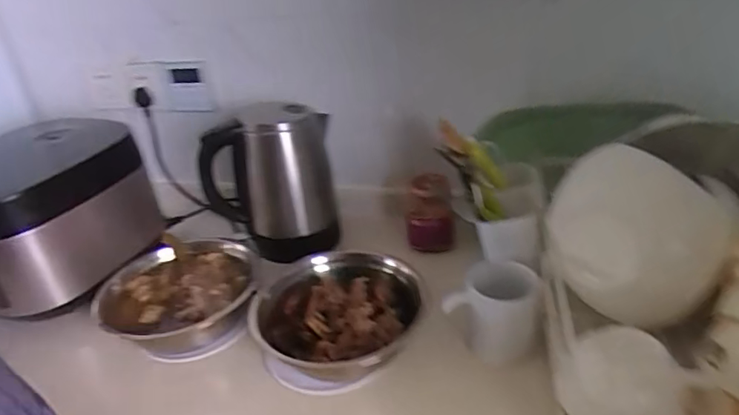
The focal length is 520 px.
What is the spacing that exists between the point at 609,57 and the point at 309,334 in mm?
634

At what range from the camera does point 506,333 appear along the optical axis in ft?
1.873

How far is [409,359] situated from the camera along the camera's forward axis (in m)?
0.596

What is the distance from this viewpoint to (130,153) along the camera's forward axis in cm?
76.1

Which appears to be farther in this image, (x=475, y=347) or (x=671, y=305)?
(x=475, y=347)

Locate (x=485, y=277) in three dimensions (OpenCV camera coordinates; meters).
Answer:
(0.137, 0.082, 0.607)

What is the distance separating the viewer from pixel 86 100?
0.928 meters

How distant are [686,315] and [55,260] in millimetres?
909

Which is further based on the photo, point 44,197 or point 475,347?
point 44,197

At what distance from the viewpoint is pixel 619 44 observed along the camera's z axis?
2.648 ft

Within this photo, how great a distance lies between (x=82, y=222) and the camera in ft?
2.796

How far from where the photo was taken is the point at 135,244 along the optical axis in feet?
2.920

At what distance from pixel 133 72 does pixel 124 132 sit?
0.122m

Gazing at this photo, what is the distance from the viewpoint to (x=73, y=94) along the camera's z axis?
931 mm

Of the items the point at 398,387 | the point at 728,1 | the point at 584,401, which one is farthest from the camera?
the point at 728,1

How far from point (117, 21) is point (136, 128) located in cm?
18.5

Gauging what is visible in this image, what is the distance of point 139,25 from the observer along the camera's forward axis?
2.769ft

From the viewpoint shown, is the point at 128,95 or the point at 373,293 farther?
the point at 128,95

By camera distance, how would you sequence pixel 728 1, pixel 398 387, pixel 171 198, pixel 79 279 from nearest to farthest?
pixel 398 387, pixel 728 1, pixel 79 279, pixel 171 198

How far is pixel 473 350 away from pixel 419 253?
24.4cm

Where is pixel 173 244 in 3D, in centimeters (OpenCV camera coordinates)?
(-28.9, 5.5, 75.9)

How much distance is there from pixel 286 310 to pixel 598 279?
36.1cm

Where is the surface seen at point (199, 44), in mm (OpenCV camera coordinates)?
(-285, -273, 864)
